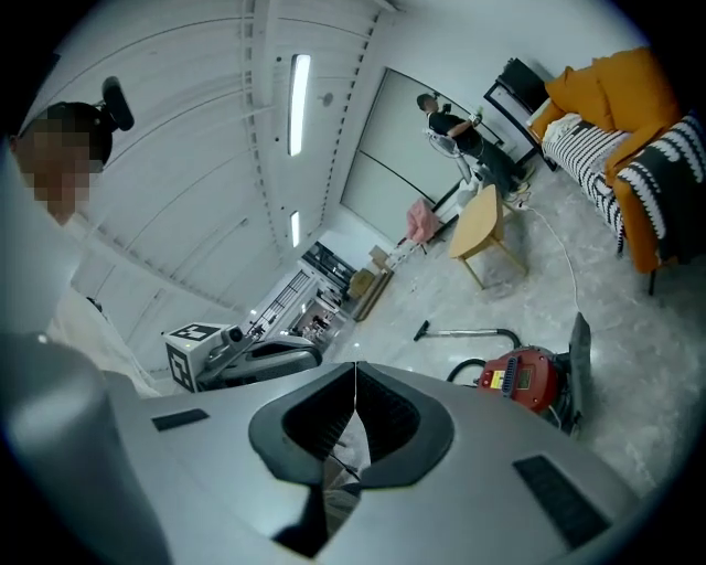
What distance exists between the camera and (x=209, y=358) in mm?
154

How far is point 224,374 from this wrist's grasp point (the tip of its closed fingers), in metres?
0.145

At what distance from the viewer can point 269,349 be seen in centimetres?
19.4

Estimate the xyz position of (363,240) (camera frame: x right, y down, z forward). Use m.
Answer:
(0.300, -1.403, 5.250)

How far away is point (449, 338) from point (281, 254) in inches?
169.97

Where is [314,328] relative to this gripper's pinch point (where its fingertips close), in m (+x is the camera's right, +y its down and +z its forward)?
(-1.441, 1.591, 5.911)

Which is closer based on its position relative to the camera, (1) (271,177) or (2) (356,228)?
(1) (271,177)

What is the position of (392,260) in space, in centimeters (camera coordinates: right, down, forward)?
(111.1, -67.0, 480.2)

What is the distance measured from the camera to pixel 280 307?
19.807ft

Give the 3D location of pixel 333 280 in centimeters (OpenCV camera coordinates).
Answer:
(-81.3, -12.3, 665.1)

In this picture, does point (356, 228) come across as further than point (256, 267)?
Yes

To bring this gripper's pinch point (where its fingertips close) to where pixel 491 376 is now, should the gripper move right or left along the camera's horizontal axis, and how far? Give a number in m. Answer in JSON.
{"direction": "right", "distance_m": 0.457}

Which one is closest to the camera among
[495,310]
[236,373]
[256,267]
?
[236,373]

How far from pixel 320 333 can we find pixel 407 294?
398.7 cm

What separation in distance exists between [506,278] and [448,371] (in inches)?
34.09

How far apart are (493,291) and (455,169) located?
2548 mm

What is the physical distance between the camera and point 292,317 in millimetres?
6059

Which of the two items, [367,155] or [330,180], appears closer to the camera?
[367,155]

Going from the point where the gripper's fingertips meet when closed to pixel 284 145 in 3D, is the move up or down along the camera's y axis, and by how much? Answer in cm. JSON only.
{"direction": "up", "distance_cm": 203.2}

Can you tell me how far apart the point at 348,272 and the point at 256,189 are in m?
4.891

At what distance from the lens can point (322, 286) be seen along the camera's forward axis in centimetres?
658.7

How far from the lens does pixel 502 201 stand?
3.703ft

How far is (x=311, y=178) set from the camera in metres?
3.125

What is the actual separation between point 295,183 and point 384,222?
2499mm

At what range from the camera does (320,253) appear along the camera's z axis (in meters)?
6.611

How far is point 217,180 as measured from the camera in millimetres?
1451

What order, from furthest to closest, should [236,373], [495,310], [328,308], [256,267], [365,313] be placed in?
[328,308]
[365,313]
[256,267]
[495,310]
[236,373]
